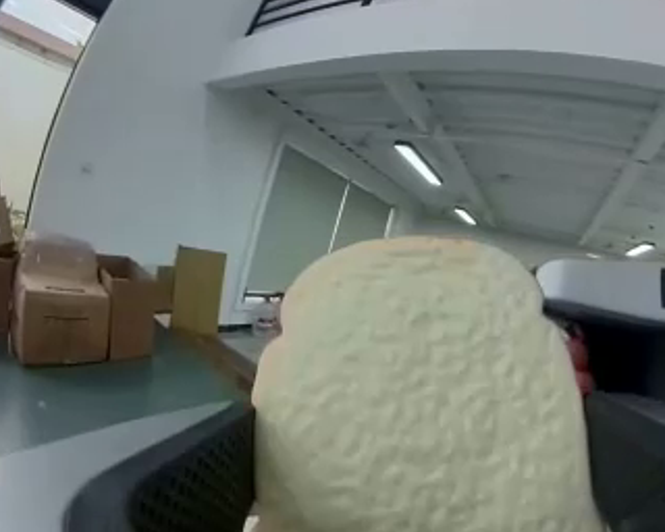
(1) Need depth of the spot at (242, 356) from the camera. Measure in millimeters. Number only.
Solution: 3164
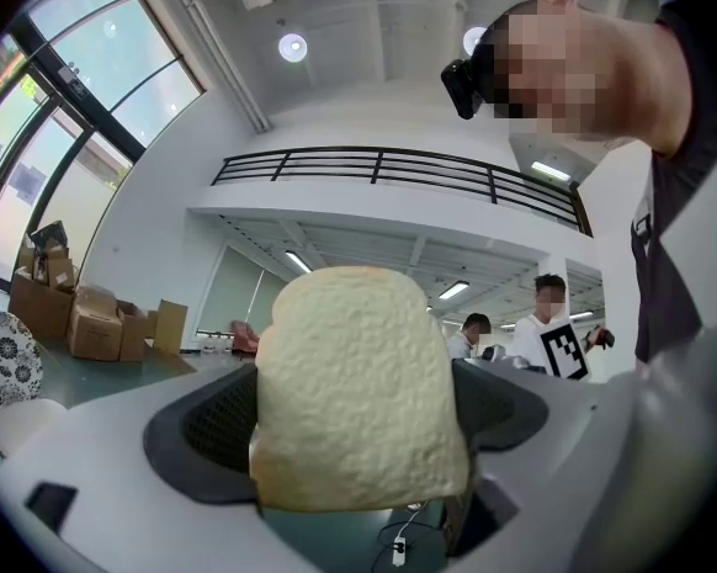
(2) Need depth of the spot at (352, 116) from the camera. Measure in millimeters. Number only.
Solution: 2689
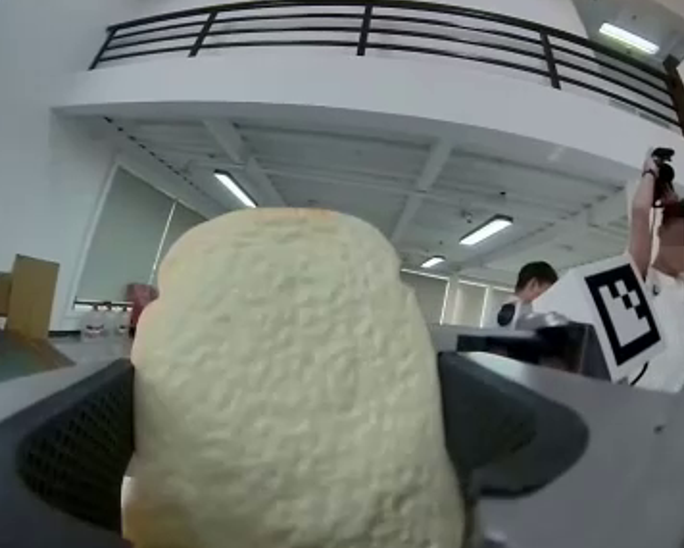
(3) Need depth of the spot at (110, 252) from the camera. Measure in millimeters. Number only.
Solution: 3358
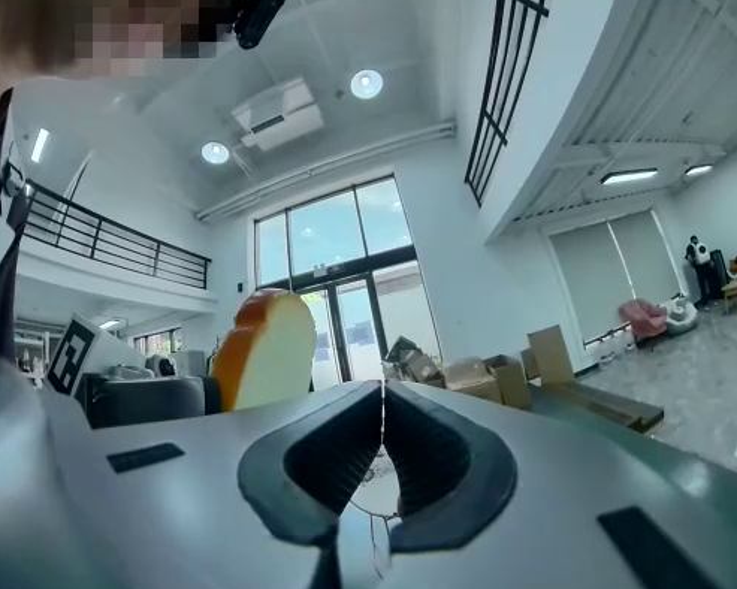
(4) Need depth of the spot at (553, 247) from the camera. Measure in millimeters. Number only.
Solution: 3238
